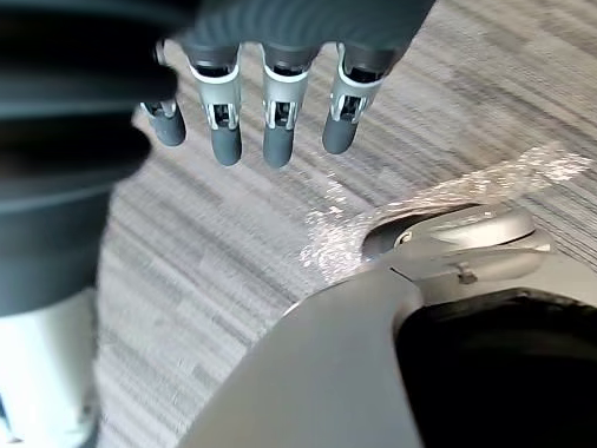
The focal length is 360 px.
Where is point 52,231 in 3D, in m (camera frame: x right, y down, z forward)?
(-0.053, 0.002, 0.072)

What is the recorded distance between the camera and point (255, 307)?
61.4 cm

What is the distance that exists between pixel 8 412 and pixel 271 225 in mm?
511

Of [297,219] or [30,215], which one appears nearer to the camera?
[30,215]

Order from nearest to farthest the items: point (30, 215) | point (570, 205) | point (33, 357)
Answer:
1. point (30, 215)
2. point (33, 357)
3. point (570, 205)

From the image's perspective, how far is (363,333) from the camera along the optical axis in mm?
84

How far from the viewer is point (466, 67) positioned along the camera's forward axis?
0.58 m

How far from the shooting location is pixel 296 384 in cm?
7.3

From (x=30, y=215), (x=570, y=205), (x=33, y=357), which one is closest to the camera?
(x=30, y=215)

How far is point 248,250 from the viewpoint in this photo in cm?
61.5

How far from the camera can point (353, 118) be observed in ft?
0.48

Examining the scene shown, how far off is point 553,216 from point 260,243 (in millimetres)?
437

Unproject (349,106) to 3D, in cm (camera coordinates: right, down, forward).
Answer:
(1.9, -4.3, 13.9)

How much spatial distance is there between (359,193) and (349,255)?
100 mm

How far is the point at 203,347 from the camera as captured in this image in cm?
63.7

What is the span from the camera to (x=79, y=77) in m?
0.05

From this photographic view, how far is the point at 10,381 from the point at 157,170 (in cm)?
60.7

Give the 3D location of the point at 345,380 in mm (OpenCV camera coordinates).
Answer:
(10, 32, 73)

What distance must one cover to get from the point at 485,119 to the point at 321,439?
1.988 feet

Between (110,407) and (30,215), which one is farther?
(110,407)

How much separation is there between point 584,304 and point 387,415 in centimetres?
17.4

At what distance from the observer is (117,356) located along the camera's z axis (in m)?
0.68
